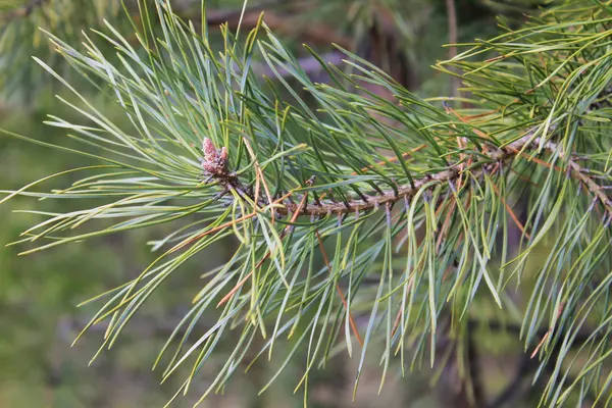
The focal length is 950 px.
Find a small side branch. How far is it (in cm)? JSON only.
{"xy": [423, 181], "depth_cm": 35.5}
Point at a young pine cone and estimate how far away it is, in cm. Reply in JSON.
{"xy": [214, 158], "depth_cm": 31.6}
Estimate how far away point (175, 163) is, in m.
0.336
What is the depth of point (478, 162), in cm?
35.1
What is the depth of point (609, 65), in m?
0.340
